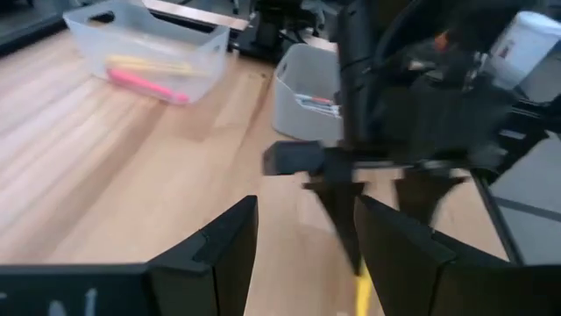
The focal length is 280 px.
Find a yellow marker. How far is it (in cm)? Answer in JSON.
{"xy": [365, 295], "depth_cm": 25.6}
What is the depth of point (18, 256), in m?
0.23
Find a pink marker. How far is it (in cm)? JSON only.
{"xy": [119, 75], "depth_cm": 41.0}
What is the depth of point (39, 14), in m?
0.52
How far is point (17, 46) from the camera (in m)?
0.44
